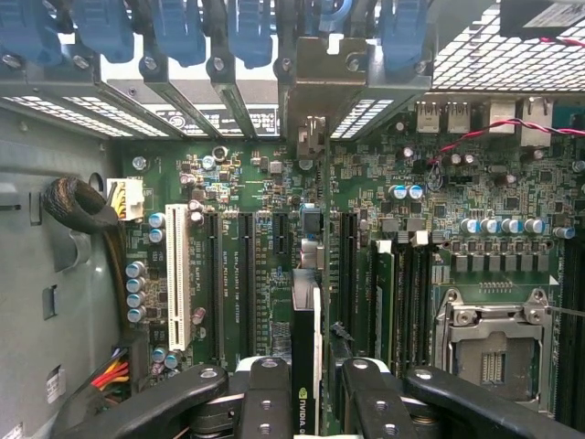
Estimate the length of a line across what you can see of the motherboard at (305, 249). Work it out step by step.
Real span ≈ 27.3 cm
Opposite edges: (127, 236), (562, 269)
Span in pixels = √((562 - 127)² + (269 - 236)²) = 436 px
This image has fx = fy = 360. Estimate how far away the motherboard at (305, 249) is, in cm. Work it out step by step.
Depth = focal length · real span / span in pixels = 360 · 27.3 / 436 = 22.5 cm
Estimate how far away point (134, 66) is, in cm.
10.7
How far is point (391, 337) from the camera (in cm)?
21.6
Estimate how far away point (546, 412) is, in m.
0.231
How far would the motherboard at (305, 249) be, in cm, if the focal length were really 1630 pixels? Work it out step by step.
Depth = focal length · real span / span in pixels = 1630 · 27.3 / 436 = 102.1 cm
